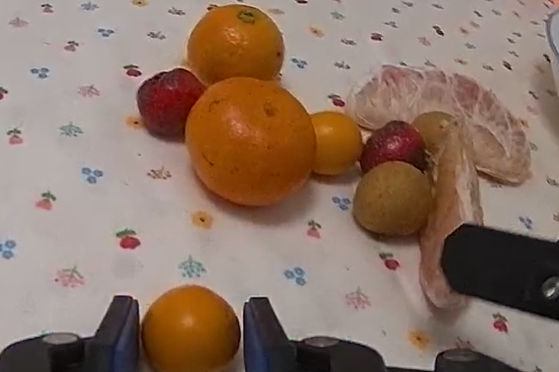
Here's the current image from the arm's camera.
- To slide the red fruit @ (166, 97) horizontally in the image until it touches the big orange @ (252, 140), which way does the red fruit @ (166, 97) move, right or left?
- Right.
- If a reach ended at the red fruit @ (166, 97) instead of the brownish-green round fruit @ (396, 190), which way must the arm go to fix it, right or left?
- Right.
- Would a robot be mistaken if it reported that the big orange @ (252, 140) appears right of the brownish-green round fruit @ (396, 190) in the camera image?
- Yes.
